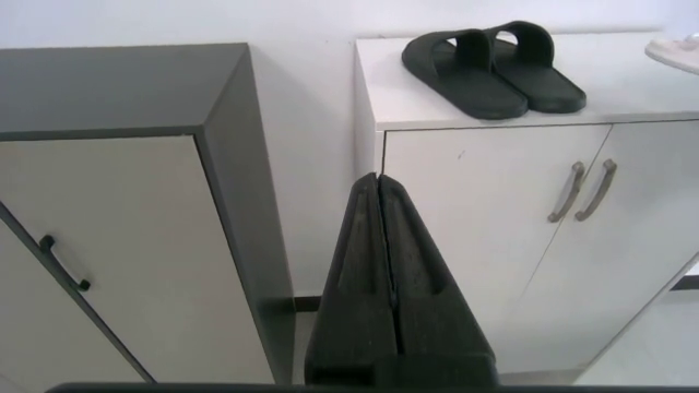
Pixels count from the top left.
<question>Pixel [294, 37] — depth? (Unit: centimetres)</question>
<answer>It's 58.0 cm away.</answer>
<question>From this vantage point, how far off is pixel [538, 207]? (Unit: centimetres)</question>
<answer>Looks like 46.0 cm.</answer>
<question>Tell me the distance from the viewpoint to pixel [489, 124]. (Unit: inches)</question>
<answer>About 14.7 in from the camera.</answer>
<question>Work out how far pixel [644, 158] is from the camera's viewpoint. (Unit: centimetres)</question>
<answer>Its depth is about 42.1 cm.</answer>
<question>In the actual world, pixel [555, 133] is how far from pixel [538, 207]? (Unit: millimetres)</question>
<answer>Looks like 111 mm.</answer>
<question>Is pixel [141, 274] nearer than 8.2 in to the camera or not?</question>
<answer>No</answer>
